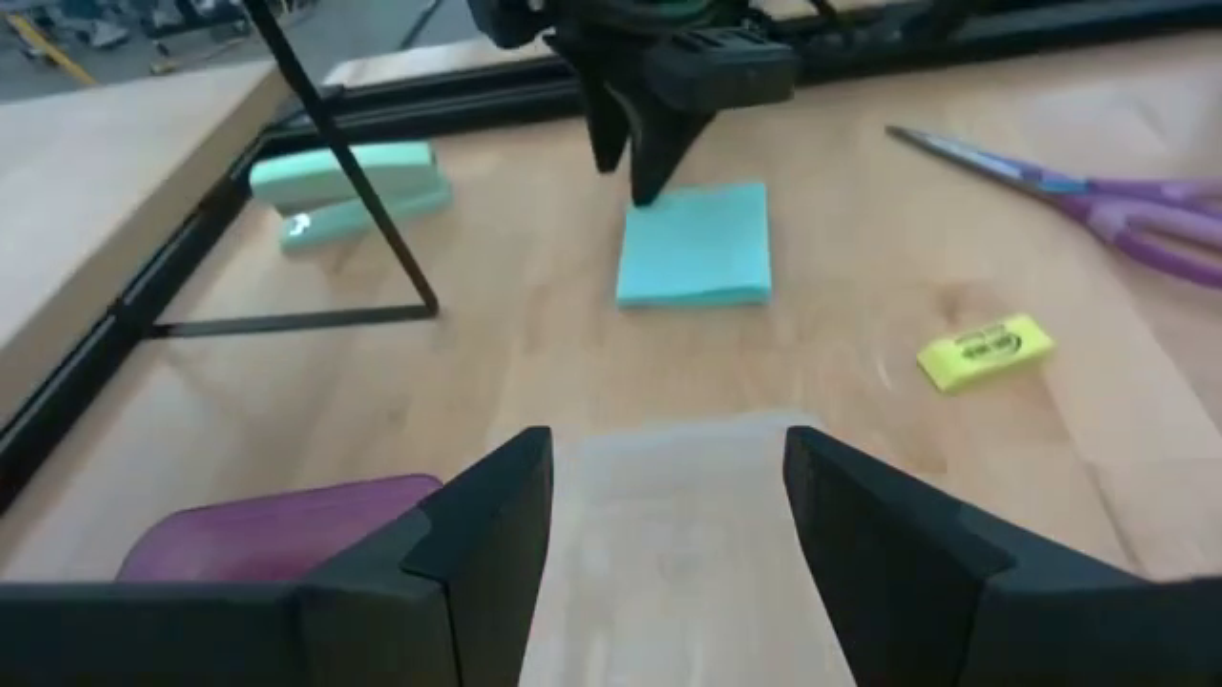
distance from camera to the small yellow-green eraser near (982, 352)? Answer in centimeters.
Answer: 25.2 cm
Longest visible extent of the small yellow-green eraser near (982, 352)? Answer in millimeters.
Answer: 50 mm
